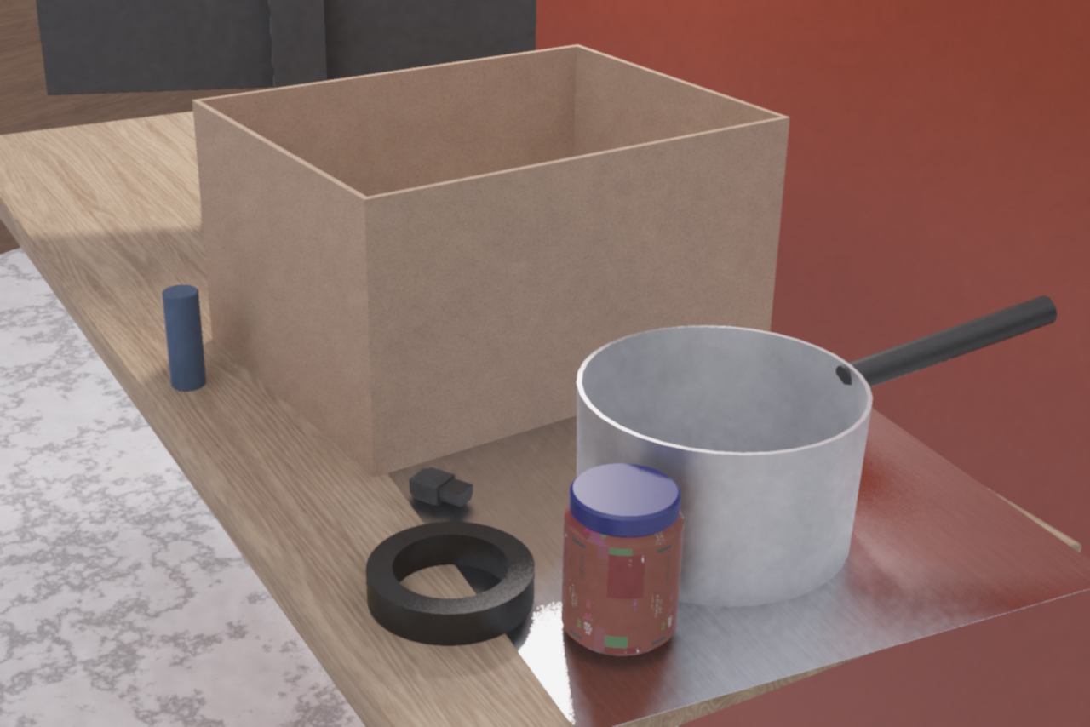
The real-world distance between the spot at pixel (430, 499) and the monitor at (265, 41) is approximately 27 inches.
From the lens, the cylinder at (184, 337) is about 48 inches away.
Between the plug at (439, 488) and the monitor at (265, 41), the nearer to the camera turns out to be the plug.
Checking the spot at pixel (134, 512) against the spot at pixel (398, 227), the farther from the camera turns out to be the spot at pixel (134, 512).
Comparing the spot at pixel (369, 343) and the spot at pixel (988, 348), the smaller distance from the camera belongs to the spot at pixel (369, 343).
